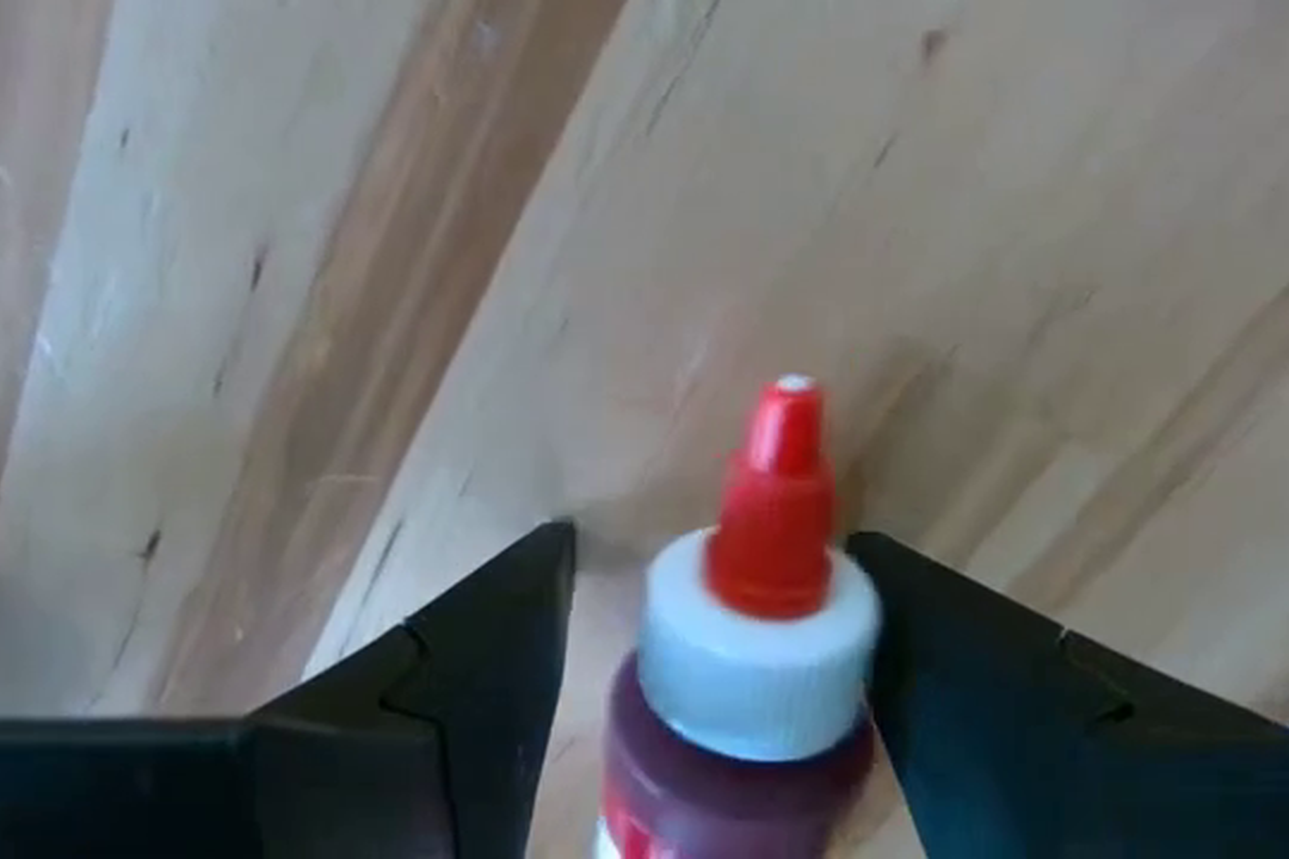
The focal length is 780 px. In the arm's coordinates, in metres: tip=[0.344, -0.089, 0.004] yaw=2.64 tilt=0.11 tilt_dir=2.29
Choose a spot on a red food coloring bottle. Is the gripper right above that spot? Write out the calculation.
Red food coloring bottle: at (762, 657)
Where the gripper would land: (720, 570)
Error right in the picture ≈ -0.001 m
Error up in the picture ≈ 0.006 m (as if seen from straight overhead; perspective puts the point's pixel below the landing spot)
Picture right, in the arm's axes = (cos(yaw), sin(yaw)) = (cos(2.64), sin(2.64)) = (-0.877, 0.481)
Picture up, in the arm's axes = (-sin(yaw), cos(yaw)) = (-0.481, -0.877)
Move = error right × picture right + error up × picture up = -0.001 × (-0.877, 0.481) + 0.006 × (-0.481, -0.877) = (-0.002, -0.006) m
New position = tip + move = (0.344, -0.089) + (-0.002, -0.006) = (0.342, -0.095) m
Distance to move = √((-0.002)² + (-0.006)²) = 0.006 m
Lined up (within 0.02 m)? 0.006 < 0.02, so yes
